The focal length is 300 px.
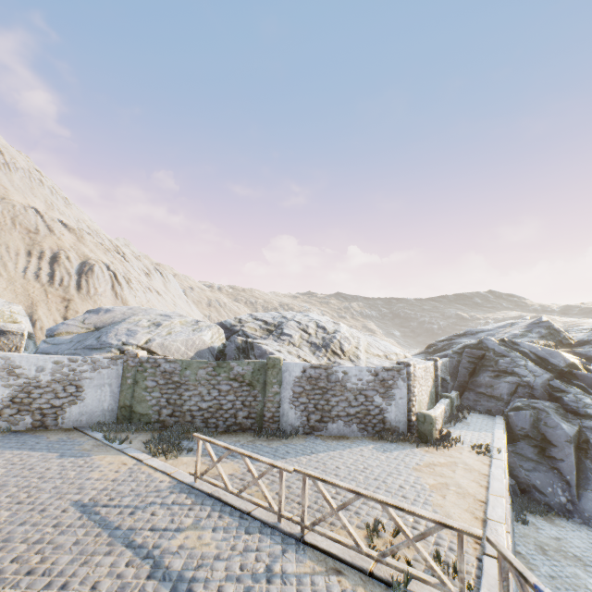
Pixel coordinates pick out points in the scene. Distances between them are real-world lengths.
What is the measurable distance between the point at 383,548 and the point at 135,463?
24.7 feet

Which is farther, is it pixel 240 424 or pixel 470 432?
pixel 470 432

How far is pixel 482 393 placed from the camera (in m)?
18.9

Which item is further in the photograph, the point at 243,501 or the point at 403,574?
the point at 243,501

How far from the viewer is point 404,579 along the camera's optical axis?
485cm

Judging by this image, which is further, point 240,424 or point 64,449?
point 240,424

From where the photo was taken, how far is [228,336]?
2089 cm

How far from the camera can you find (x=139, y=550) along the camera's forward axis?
5535mm

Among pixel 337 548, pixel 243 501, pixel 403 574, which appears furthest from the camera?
pixel 243 501

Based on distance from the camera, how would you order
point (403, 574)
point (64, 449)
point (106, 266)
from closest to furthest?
point (403, 574)
point (64, 449)
point (106, 266)

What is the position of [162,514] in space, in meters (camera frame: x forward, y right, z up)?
(6.67, -3.01, -4.93)

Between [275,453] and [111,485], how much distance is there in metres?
4.93

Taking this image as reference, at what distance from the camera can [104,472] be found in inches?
338

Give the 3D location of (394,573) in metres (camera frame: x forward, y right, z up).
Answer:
(5.14, 1.71, -4.83)

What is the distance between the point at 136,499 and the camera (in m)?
7.26

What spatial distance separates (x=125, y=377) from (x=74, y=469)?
4611 millimetres

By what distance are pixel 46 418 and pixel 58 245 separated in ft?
129

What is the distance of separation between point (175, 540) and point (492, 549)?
6192mm

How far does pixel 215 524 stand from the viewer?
6.38 meters

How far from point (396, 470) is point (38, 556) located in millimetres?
8906

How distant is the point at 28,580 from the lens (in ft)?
15.7

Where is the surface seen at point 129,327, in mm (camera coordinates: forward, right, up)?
(16234, -9106, -1750)

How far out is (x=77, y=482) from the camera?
7.95 metres
